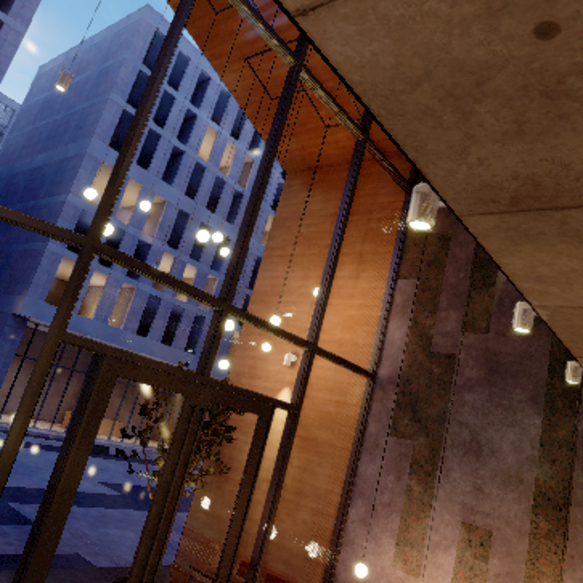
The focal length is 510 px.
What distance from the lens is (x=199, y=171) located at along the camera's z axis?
37.9 meters

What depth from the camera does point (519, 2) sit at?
4.84 ft

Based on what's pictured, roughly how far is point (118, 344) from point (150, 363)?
27.7 m

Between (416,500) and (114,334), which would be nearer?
(416,500)

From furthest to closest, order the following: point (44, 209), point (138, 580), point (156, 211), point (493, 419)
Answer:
point (156, 211)
point (44, 209)
point (493, 419)
point (138, 580)

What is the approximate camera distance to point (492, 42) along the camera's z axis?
5.38 ft

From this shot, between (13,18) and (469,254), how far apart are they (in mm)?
28653

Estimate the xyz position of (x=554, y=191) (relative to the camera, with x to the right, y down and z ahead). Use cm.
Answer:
(124, -47, 235)

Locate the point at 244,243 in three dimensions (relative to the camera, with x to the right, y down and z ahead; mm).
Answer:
(-629, -672, 7114)

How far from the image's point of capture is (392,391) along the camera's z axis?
941 cm

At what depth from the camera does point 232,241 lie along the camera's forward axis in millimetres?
38900

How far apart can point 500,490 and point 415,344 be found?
2.82m

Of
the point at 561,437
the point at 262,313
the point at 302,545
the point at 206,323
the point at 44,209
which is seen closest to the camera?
the point at 561,437

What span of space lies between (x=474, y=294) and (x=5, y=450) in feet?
24.2

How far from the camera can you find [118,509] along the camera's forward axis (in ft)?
55.1

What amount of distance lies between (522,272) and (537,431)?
17.5ft

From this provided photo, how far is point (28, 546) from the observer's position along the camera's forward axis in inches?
205

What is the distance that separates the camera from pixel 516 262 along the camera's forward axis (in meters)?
3.21

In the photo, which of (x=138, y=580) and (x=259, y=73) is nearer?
(x=138, y=580)

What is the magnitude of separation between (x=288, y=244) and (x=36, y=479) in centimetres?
1292

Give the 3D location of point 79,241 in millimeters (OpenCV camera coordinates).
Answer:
(-2197, -525, 5441)

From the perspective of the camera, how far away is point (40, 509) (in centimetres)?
530

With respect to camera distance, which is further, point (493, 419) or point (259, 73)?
point (259, 73)
